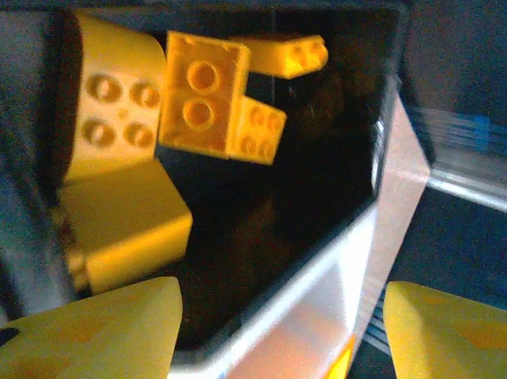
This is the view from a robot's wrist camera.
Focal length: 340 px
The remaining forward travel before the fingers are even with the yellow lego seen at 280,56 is 100 millimeters.
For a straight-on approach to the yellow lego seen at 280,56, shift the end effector 2 millimeters to the left and 50 millimeters up.
